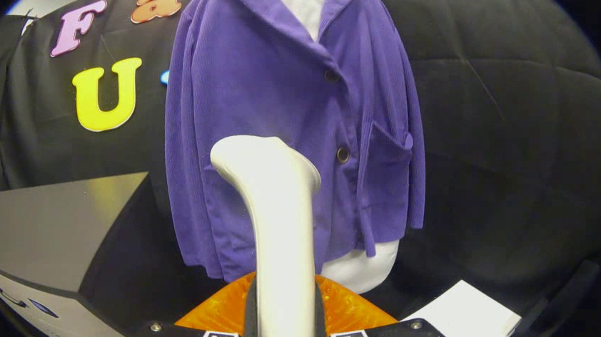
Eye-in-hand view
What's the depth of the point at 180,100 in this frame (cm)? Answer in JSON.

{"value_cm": 27.4}

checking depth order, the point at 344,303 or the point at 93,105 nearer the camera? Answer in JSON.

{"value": "point at 344,303"}

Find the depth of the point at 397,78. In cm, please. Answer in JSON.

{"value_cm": 31.9}

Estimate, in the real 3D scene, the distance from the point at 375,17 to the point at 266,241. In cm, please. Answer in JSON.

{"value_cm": 40.4}

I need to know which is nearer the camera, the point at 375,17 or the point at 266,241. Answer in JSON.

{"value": "point at 266,241"}

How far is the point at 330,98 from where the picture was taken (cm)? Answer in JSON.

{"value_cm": 30.1}

